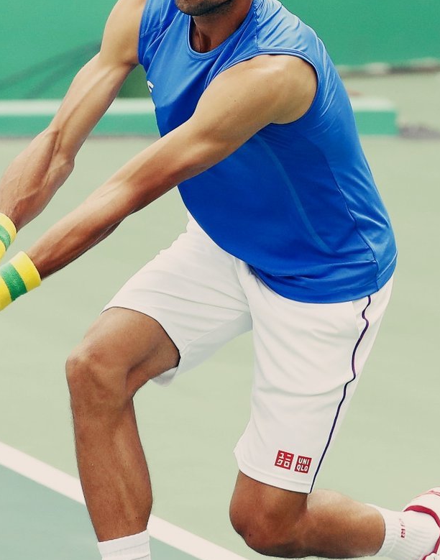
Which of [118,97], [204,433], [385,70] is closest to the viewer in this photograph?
[204,433]

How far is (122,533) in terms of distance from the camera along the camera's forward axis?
29.4 ft

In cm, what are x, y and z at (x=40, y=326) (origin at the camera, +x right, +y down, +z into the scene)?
(-85, 22, 1685)

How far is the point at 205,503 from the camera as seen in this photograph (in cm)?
1206

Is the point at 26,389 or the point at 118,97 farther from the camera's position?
the point at 118,97

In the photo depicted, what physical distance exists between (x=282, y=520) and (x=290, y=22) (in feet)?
4.33

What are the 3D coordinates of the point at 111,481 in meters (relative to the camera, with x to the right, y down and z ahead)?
(-0.28, 0.51, 8.95)

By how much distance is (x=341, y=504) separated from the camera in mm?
9529

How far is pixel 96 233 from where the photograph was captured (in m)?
8.30

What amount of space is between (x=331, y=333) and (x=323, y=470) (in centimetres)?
344

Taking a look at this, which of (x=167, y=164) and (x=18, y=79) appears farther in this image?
(x=18, y=79)

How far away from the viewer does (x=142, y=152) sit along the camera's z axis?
27.9ft

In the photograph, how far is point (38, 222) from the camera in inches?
865

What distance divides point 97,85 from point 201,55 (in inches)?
27.0

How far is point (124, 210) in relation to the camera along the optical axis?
27.3 feet

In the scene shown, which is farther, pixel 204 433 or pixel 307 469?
pixel 204 433

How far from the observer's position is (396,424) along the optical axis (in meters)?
14.0

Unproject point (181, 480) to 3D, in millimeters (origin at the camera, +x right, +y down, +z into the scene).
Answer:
(-136, 709, 12524)

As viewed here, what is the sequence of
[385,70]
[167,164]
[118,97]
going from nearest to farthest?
1. [167,164]
2. [118,97]
3. [385,70]

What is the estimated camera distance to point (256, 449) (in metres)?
9.26

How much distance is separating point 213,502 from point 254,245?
284cm

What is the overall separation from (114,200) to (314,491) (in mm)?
1526

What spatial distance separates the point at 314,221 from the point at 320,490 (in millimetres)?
825
